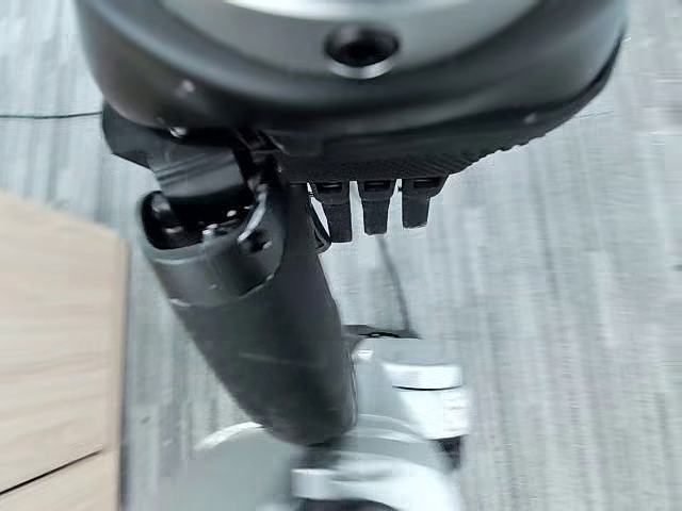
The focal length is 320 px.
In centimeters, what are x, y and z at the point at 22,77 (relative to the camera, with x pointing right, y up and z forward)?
(-80.6, 47.9, 81.2)

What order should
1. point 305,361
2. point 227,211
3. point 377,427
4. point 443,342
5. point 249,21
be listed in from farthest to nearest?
point 443,342, point 377,427, point 305,361, point 227,211, point 249,21

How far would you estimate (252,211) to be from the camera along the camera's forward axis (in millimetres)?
62

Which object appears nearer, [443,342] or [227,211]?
[227,211]

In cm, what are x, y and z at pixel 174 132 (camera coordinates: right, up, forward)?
(-2.8, 2.3, 5.6)

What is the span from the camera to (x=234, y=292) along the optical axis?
6.6cm

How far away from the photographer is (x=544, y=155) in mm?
537

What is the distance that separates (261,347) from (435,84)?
0.064 m

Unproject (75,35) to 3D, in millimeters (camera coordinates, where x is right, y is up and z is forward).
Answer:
(-660, 574, 801)

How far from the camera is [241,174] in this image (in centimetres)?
5.9

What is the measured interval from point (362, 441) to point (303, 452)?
0.029 m

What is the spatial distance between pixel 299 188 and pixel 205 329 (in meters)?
0.038

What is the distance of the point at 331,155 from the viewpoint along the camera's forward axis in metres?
0.060

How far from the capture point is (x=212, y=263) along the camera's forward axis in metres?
0.061

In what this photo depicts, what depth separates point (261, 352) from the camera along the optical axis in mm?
78

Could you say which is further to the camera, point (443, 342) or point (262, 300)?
point (443, 342)

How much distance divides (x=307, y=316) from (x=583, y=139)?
2.093 ft

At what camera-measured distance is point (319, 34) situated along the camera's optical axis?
0.045 metres

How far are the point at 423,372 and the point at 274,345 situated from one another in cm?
22.9

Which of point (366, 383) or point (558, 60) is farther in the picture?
point (366, 383)

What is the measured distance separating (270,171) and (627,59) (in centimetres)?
74.3

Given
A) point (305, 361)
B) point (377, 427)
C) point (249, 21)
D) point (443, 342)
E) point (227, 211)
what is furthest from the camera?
point (443, 342)

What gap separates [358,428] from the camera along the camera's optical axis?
0.160 metres
